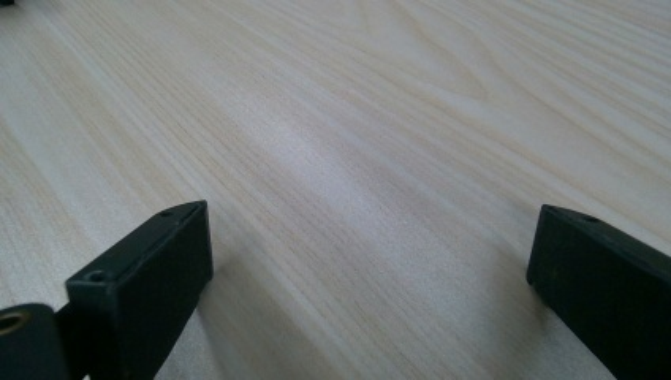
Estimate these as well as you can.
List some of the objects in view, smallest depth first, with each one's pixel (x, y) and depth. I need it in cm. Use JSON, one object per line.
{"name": "black object", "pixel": [127, 309], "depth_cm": 6.4}
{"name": "black object", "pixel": [611, 288], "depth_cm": 7.4}

